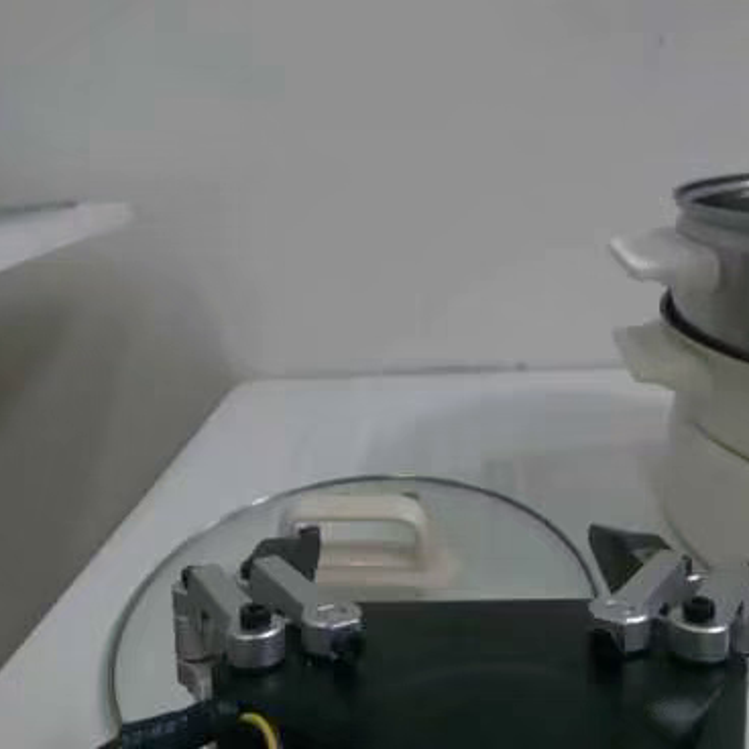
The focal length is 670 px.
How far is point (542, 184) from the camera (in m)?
0.675
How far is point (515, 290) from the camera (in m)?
0.716
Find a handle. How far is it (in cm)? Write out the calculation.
Pixel: (662, 259)
Opposite edges: (615, 259), (717, 259)
Apparent size = 717 − 615 = 102 px
Physical size ≈ 5.4 cm
Depth = focal length × physical size ÷ apparent size = 670 × 5.4 ÷ 102 = 35.5 cm
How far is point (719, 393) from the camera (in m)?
0.361
